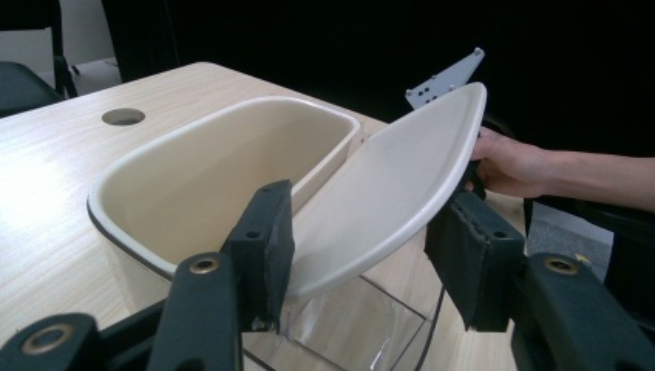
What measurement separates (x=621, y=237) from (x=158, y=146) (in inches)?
19.67

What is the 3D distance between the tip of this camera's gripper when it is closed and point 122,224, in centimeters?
10.7

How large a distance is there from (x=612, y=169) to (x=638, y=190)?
0.033 metres

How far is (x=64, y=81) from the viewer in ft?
3.061

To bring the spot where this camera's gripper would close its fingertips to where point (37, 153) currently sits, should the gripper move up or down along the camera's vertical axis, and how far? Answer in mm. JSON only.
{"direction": "up", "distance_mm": 40}

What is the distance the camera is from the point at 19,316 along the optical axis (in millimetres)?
222

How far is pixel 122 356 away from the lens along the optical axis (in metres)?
0.061

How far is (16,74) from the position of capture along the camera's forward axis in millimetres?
970

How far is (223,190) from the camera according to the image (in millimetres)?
221

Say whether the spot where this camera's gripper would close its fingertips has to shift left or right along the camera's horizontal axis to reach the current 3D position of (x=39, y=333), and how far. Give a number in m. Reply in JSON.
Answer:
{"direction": "left", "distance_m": 0.055}

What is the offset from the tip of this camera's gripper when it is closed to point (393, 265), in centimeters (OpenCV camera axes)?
(5.2, 6.9, 20.3)

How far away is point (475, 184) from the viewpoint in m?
0.380

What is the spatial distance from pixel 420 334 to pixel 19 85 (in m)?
1.209

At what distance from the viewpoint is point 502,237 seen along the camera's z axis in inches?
2.85

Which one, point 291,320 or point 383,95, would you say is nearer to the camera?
point 291,320

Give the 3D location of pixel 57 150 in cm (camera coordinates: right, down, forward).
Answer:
(-29.6, -3.8, 36.6)

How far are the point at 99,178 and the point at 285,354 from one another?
16.5cm

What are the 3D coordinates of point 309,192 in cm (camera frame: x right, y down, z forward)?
(-0.9, 0.4, 17.6)

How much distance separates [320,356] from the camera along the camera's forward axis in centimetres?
23.5

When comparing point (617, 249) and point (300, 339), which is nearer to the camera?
point (300, 339)

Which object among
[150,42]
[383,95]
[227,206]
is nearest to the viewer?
[227,206]

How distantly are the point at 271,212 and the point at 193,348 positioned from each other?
4.0 cm

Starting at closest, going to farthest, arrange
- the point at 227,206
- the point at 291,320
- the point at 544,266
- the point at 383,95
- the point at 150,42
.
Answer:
1. the point at 544,266
2. the point at 227,206
3. the point at 291,320
4. the point at 383,95
5. the point at 150,42

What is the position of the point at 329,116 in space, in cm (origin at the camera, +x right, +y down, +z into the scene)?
(0.3, -4.7, 23.2)

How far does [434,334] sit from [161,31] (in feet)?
5.049

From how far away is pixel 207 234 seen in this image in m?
0.218

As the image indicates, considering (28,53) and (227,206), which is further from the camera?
(28,53)
